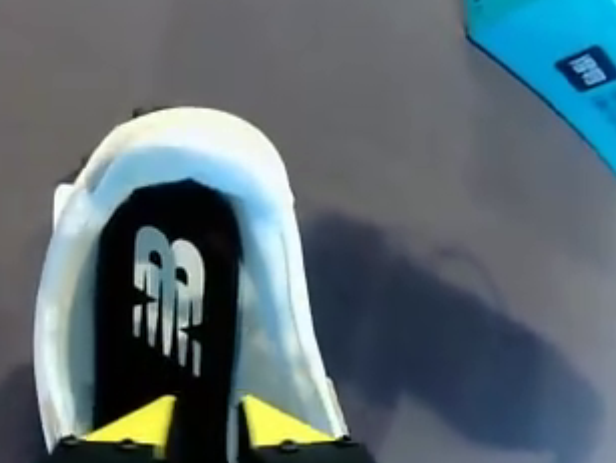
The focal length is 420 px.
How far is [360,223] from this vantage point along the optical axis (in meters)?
0.250

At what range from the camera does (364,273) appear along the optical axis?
0.248 meters

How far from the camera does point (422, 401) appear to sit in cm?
26.4

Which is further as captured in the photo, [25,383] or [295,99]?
[295,99]

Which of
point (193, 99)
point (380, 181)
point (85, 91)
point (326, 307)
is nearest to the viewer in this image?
point (85, 91)

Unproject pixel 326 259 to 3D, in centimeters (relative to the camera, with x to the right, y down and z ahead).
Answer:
(1.0, 1.6, 23.7)

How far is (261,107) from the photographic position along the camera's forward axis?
0.752 ft

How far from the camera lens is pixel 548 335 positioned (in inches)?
13.54

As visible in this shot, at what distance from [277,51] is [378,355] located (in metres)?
0.193

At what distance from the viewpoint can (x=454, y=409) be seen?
0.278 metres

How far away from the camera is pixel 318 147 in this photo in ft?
0.796

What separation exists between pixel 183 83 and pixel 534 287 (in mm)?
322

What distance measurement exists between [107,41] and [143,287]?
14.9cm

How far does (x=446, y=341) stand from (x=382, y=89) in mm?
175

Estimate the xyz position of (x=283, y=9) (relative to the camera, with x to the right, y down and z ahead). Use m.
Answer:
(-0.009, -0.142, 0.245)

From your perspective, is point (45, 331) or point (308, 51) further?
point (308, 51)

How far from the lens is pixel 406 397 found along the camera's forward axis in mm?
257
